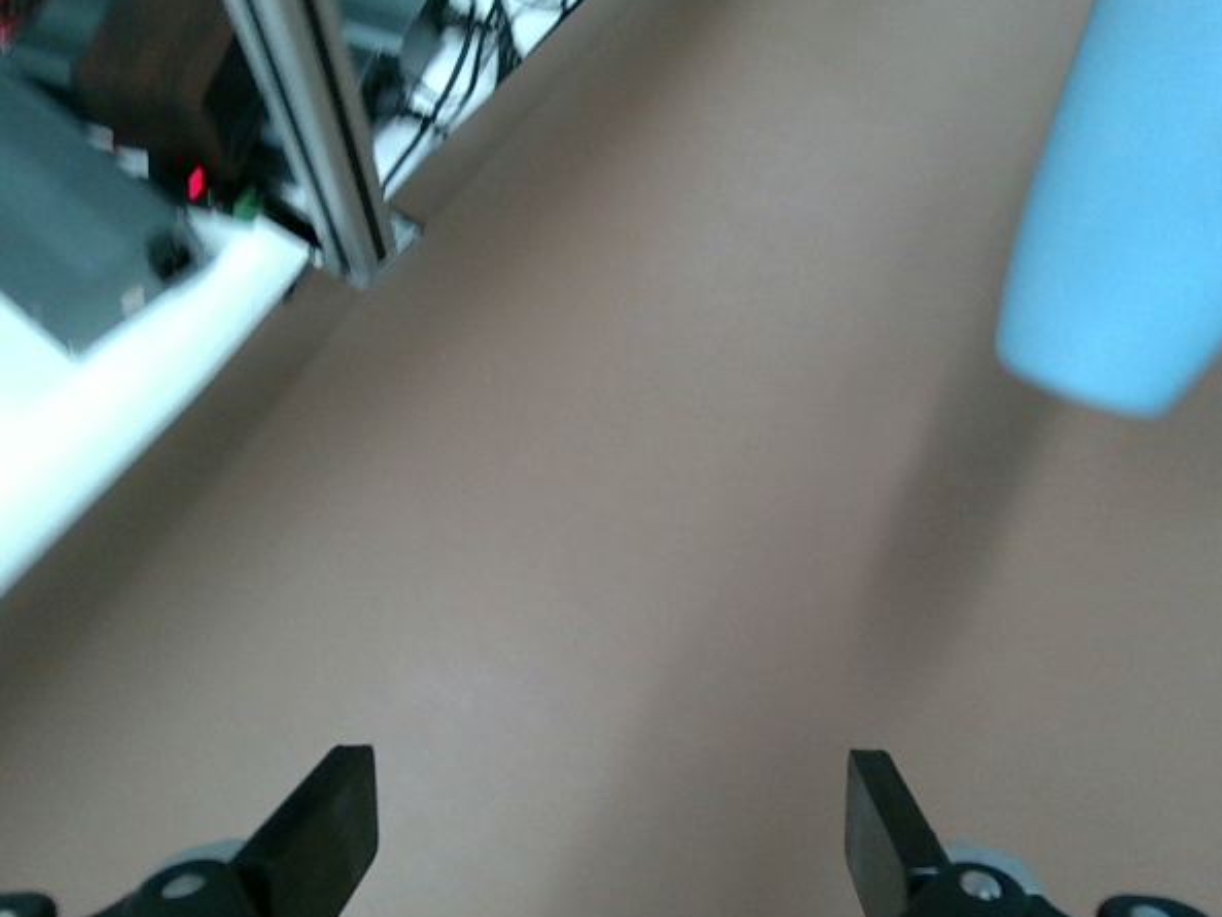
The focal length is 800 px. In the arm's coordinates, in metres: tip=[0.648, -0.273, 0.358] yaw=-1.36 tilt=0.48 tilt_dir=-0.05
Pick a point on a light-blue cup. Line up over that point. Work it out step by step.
Light-blue cup: pixel (1175, 194)
Where the gripper would land: (577, 774)
Offset right in the picture: about 0.159 m
Offset up in the picture: about 0.151 m
Picture right, in the arm's axes = (cos(yaw), sin(yaw)) = (cos(-1.36), sin(-1.36)) = (0.209, -0.978)
Picture up, in the arm's axes = (-sin(yaw), cos(yaw)) = (0.978, 0.209)
Move = offset right * picture right + offset up * picture up = 0.159 * (0.209, -0.978) + 0.151 * (0.978, 0.209) = (0.181, -0.124) m
New position = tip + move = (0.648, -0.273) + (0.181, -0.124) = (0.829, -0.397) m
Distance to move = sqrt(0.181^2 + (-0.124)^2) = 0.219 m
Lined up to begin with (within 0.02 m)? 0.219 >= 0.02, so no
